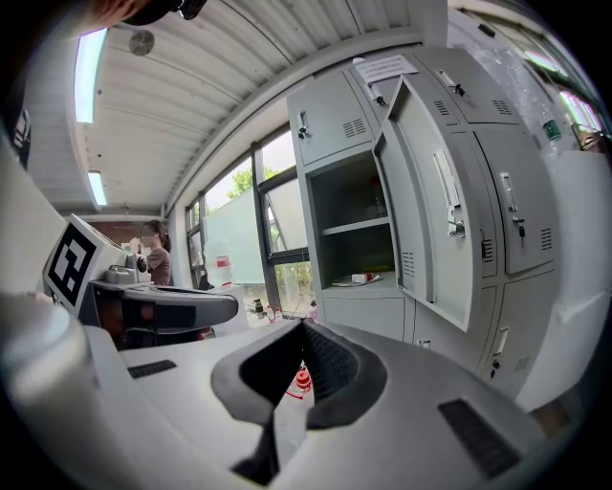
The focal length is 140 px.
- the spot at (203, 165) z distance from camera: 6ft
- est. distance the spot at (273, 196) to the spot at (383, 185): 5ft
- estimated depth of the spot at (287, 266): 5ft
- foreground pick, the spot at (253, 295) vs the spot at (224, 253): the spot at (224, 253)
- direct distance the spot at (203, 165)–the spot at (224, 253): 6ft
